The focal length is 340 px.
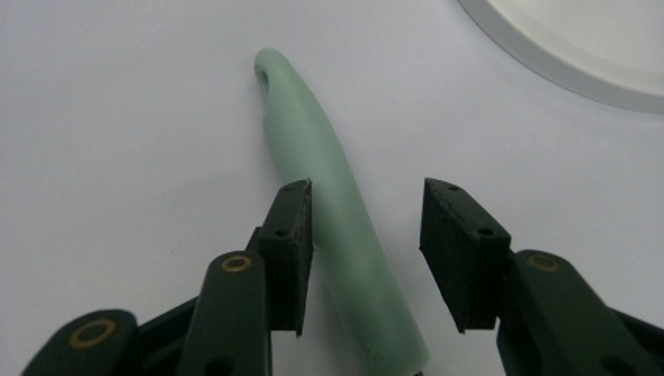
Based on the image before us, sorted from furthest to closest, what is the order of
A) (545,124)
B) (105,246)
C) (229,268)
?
(545,124), (105,246), (229,268)

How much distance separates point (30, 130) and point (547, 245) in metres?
0.21

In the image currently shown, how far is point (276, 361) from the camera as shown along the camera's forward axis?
0.12 m

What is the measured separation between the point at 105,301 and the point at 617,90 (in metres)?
0.22

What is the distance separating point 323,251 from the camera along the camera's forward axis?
9.6 centimetres

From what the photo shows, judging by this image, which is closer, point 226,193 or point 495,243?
point 495,243

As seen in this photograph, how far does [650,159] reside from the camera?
5.63 inches

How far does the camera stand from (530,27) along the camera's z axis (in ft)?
0.47

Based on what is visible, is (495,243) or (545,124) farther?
(545,124)

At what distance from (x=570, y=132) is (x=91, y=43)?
20.7 cm

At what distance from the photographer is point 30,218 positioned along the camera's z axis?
12.5cm

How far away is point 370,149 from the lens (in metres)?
0.14

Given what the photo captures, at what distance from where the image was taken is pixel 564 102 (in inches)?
5.79

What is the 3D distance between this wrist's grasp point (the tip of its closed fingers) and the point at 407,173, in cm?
3.3

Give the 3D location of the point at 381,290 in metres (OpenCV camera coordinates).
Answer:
(0.013, 0.027, 0.089)

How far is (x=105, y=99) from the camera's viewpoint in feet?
0.45

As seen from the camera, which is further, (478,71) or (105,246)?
(478,71)

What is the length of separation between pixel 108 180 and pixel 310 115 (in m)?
0.09

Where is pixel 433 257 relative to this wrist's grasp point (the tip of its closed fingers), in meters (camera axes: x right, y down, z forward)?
(0.017, 0.011, -0.023)

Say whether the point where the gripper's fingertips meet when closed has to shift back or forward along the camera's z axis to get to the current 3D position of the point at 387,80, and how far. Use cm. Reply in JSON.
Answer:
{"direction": "forward", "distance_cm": 3.1}

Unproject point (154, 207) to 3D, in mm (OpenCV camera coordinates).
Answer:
(-67, 7, 128)

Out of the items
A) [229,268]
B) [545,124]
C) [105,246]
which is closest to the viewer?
[229,268]

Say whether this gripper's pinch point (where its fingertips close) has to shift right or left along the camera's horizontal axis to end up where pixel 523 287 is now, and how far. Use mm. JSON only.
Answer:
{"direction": "right", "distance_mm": 26}

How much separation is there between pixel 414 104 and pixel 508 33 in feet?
0.17

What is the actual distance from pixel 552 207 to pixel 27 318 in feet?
0.65

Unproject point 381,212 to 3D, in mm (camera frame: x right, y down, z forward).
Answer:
(19, 9, 132)

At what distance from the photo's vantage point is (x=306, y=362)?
0.12 metres
